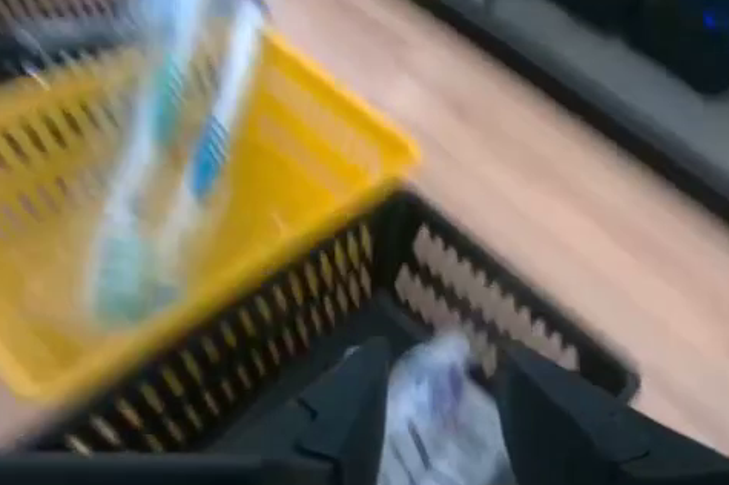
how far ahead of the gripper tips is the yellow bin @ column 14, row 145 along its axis 4 inches
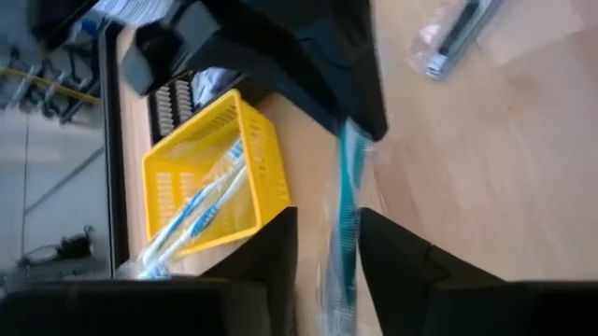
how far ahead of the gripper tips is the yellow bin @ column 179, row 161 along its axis 8 inches
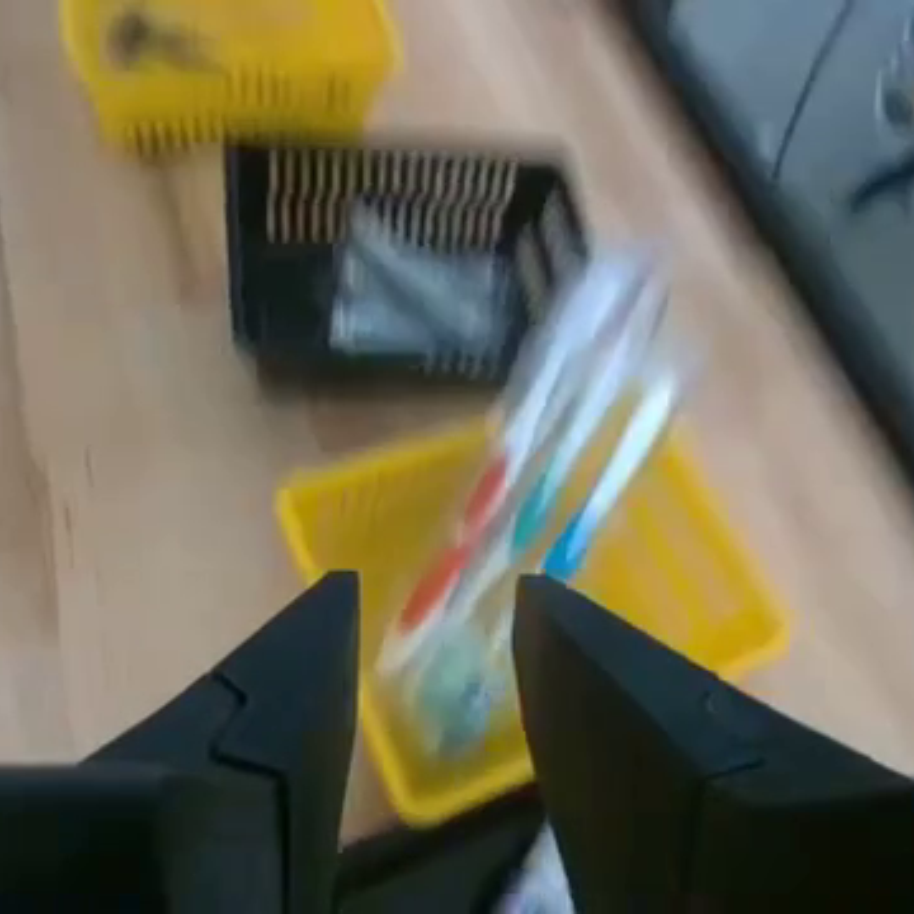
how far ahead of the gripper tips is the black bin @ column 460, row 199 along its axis 12 inches
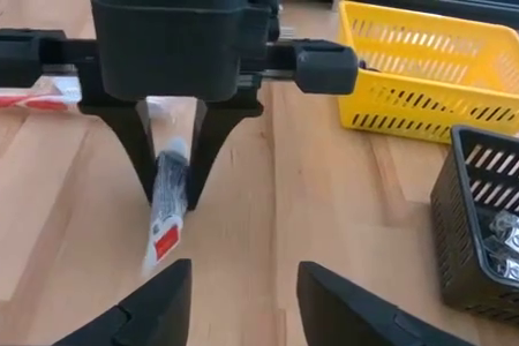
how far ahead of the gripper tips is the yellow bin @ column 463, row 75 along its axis 11 inches
